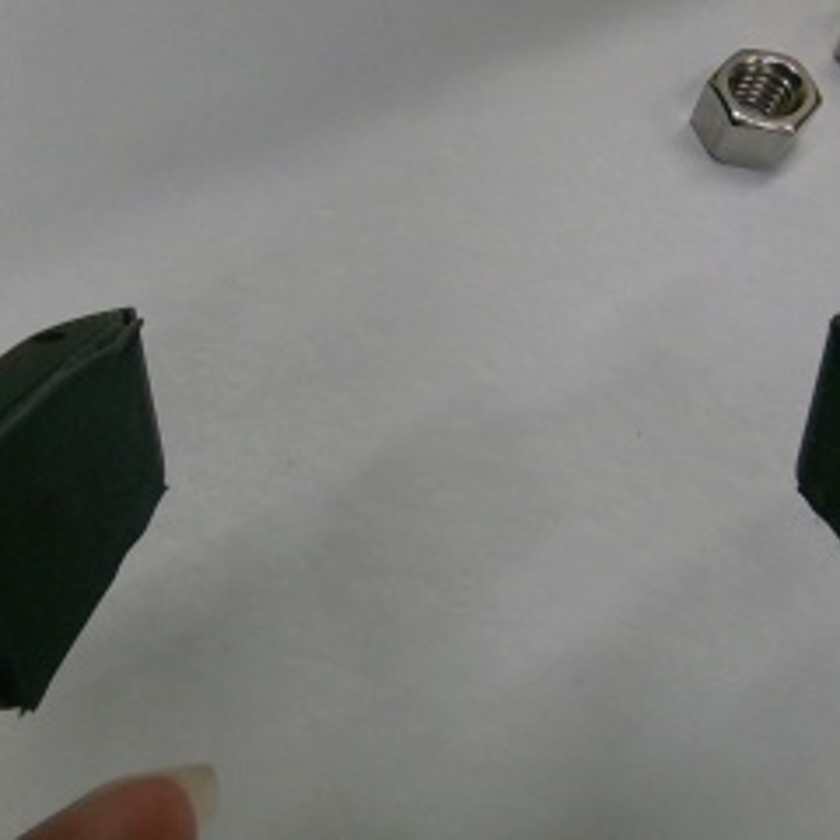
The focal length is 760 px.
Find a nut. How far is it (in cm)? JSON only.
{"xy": [761, 96], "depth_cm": 16.0}
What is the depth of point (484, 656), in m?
0.125
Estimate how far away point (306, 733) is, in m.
0.120
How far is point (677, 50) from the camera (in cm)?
17.3
